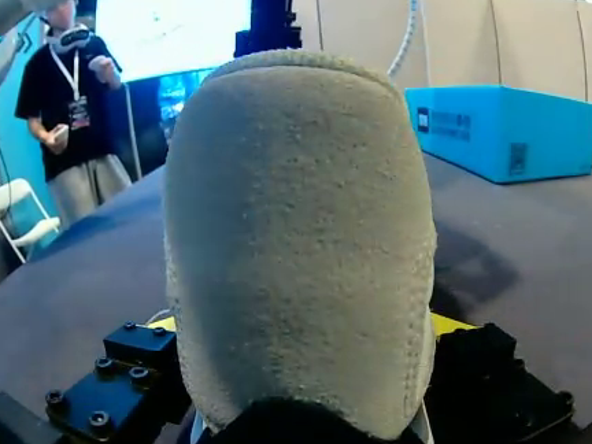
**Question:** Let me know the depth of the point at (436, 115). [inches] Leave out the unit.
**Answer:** 19

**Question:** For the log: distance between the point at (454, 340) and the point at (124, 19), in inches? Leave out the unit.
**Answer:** 82

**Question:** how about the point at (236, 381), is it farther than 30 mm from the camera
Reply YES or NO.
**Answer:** YES

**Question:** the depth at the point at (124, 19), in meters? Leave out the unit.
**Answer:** 1.24

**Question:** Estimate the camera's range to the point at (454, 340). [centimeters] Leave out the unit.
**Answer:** 7

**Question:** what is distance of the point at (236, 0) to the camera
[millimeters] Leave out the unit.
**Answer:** 1442

